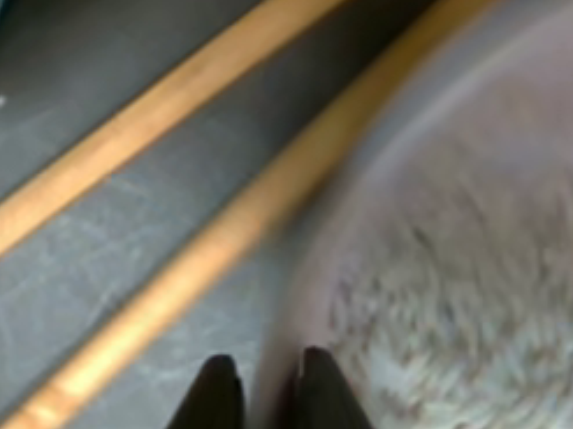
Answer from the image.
**how far away is the surface at column 228, row 63 from the camera in this shot
Measure in centimeters.**
12 cm

**Give me the range from the camera to the surface at column 240, row 15. Measure in centimeters.**
12 cm

**Checking: how far is the surface at column 274, row 110 from my camera right now in centimeters?**
12 cm

**What distance separates the surface at column 481, row 161 from the camera in centimeters?**
12 cm

**does the camera sit more than 9.4 cm from the surface at column 133, row 107**
Yes

**What's the distance to the surface at column 198, row 307 from the camera position in centimeters?**
13 cm

**Tell me the distance from the viewpoint to the surface at column 474, row 221. Measure in centimeters.**
12 cm

